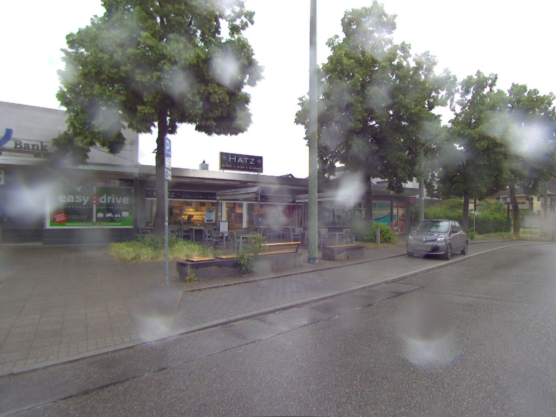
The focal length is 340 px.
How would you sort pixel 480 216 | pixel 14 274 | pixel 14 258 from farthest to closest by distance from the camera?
pixel 480 216, pixel 14 258, pixel 14 274

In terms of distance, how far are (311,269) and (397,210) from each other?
75.5ft

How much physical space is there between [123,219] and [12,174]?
5051 mm

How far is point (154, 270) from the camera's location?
9.26 m

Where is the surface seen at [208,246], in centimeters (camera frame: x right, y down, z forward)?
(-299, 160, 1496)

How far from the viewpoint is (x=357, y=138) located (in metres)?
17.7

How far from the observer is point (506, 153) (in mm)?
25300

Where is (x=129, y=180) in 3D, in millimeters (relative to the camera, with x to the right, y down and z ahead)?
(-7938, -1461, 18746)

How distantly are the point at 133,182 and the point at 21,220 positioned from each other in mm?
6817

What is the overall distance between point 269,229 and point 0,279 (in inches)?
616

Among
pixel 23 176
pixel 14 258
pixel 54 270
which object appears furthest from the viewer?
pixel 23 176

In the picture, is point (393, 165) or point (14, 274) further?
point (393, 165)

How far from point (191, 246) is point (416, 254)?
8.87m

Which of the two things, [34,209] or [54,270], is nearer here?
[54,270]

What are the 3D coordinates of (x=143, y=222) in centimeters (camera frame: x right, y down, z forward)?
(-728, 74, 1893)

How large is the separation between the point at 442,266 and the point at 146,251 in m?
10.1

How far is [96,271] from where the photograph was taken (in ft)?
30.0

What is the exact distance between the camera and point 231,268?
899 cm

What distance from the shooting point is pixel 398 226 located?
2938 cm

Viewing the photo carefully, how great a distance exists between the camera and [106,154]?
17884mm

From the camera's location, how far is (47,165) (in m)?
16.2

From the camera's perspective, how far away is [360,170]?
19201 millimetres

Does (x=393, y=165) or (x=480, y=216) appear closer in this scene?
(x=393, y=165)
